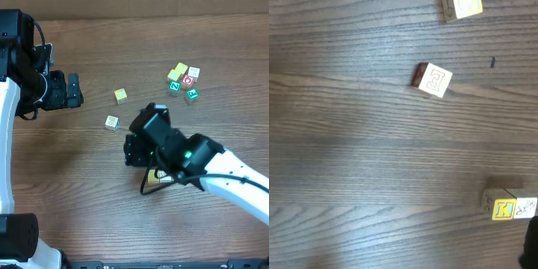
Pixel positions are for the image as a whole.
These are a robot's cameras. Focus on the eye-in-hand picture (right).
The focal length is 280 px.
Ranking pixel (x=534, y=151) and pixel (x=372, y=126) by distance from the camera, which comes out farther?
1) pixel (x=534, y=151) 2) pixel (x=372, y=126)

1

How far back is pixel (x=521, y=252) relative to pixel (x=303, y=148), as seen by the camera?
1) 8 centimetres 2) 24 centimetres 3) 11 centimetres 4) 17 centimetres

3

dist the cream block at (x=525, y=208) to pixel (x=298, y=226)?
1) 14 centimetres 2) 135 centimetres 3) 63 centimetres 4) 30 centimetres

4

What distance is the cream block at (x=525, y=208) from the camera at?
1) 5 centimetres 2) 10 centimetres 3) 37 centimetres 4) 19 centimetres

3

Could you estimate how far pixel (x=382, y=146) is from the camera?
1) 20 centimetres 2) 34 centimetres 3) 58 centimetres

2

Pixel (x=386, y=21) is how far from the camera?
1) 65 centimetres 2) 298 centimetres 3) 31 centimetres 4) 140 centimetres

3

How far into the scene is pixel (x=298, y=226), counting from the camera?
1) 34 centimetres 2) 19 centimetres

1

